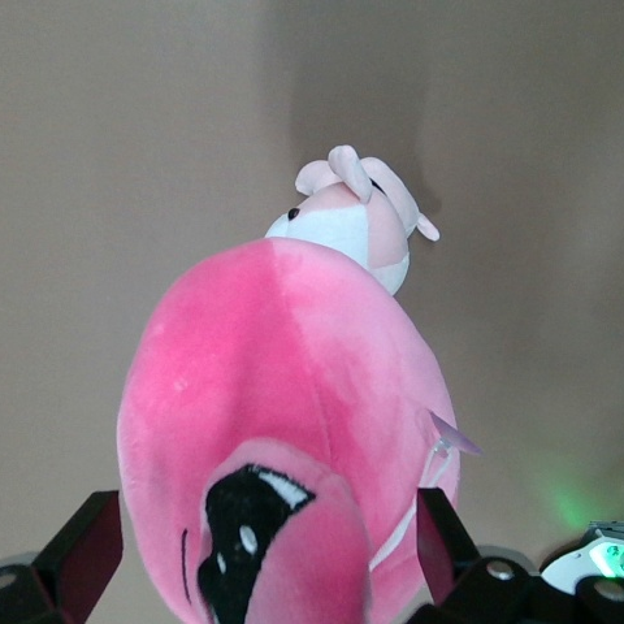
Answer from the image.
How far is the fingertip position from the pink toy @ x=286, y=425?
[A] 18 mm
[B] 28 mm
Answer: [B]
